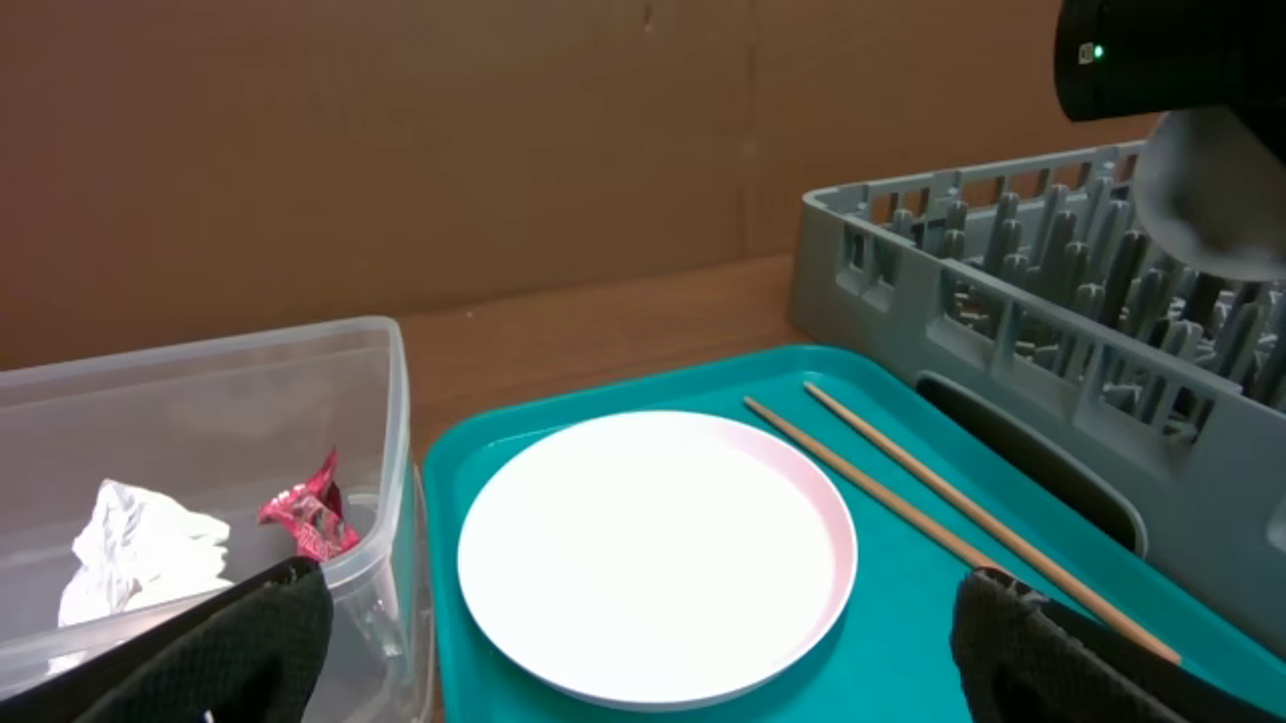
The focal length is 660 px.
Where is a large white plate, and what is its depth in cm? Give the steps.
Location: (658, 541)
Edge pixels: (459, 561), (854, 561)
Span in the image = 854 - 459 = 395 px
Real span: about 17.8 cm
Distance = focal length * real span / span in the image = 660 * 17.8 / 395 = 29.7 cm
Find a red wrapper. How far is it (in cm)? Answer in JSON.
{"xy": [306, 509], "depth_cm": 29.1}
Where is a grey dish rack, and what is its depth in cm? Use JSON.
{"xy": [1140, 404], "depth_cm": 29.4}
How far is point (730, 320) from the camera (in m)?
0.550
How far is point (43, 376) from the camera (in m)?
0.303
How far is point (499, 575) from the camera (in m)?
0.298
